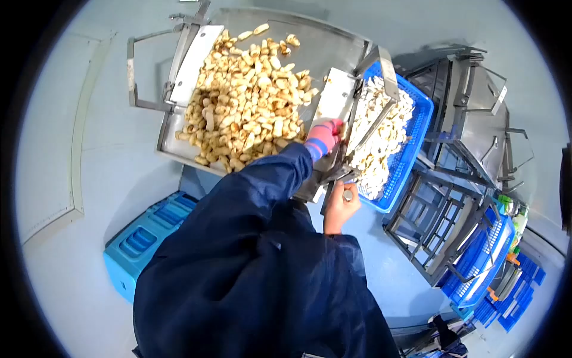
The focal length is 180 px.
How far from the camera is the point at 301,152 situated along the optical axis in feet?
1.210

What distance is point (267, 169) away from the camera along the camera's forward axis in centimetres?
36.1

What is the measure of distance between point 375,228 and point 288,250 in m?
1.395

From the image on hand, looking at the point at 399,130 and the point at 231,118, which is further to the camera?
the point at 399,130

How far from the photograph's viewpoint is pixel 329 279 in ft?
0.706

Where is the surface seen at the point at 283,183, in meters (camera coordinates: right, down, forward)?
(-0.024, -0.013, 0.360)

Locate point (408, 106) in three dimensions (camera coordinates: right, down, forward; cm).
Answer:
(53.9, -39.8, 68.6)

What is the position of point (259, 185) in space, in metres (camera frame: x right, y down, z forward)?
(-0.065, -0.009, 0.328)

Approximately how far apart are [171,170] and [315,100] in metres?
1.095

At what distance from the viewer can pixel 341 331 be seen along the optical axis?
161 millimetres

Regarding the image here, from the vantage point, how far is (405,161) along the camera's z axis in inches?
28.31

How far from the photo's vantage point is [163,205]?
3.180 feet

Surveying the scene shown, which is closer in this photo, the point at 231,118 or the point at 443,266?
the point at 231,118

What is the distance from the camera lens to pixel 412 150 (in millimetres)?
689

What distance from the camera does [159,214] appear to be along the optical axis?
2.823 feet

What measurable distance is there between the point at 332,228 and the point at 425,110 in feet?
2.578

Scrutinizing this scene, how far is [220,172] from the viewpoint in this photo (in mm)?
506

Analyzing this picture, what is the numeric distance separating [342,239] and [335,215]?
0.189 ft

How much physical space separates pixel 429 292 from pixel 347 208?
252.0cm

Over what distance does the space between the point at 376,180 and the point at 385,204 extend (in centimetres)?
11.2
